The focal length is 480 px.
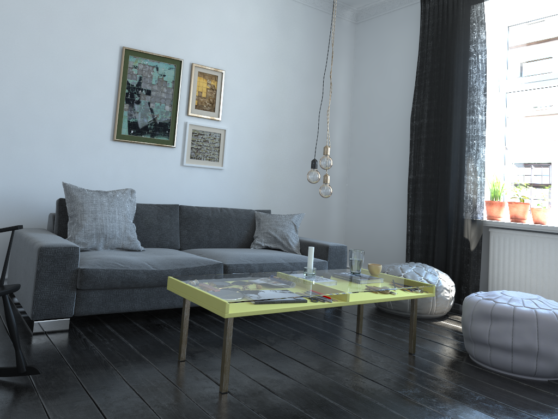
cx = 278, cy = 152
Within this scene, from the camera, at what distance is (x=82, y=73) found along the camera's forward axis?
392 cm

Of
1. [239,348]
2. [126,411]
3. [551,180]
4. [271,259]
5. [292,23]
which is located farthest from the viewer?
[292,23]

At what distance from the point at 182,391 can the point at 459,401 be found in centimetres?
122

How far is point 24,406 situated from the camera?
180 centimetres

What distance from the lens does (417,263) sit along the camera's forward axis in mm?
4019

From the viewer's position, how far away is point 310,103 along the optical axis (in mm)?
5344

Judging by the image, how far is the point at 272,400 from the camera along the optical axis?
2.00m

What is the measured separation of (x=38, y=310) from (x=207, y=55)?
8.96 ft

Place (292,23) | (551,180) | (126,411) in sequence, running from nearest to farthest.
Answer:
1. (126,411)
2. (551,180)
3. (292,23)

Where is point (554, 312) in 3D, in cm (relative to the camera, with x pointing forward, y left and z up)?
(253, -145, -84)

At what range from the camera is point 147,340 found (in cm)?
267

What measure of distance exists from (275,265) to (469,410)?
68.4 inches

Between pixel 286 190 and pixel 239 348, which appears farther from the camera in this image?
pixel 286 190

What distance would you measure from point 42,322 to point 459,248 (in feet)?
10.8

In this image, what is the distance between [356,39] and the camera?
578 centimetres

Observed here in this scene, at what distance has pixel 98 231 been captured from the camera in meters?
3.26

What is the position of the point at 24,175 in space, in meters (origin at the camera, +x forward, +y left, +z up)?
(3.65, 1.94, -0.18)

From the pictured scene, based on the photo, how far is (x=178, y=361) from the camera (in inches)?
93.8

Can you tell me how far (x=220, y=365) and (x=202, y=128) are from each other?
2.55m

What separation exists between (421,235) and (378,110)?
4.98ft

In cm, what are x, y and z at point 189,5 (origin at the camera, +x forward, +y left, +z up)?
(451, 84, 138)

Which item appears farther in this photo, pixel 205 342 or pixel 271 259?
pixel 271 259

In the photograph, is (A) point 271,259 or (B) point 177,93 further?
(B) point 177,93
